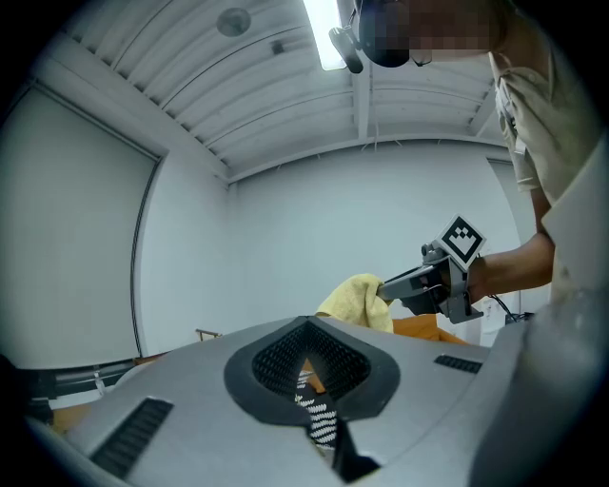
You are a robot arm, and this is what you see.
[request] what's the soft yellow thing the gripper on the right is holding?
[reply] it looks like a yellow cloth.
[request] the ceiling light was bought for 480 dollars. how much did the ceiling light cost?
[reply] the ceiling light cost 480 dollars.
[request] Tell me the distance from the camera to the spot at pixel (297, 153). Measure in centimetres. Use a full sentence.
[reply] Measured from the camera, the spot at pixel (297, 153) is 154 centimetres away.
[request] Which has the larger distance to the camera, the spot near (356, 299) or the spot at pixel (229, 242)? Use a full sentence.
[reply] In terms of distance to the camera, between the spot near (356, 299) and the spot at pixel (229, 242) the larger belongs to the spot at pixel (229, 242).
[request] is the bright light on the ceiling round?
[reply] no, it's a long straight strip.
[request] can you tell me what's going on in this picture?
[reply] a fisheye view from a gripper shows a person in a white room using another hand-held gripper with a square marker on it to hold a yellow cloth.
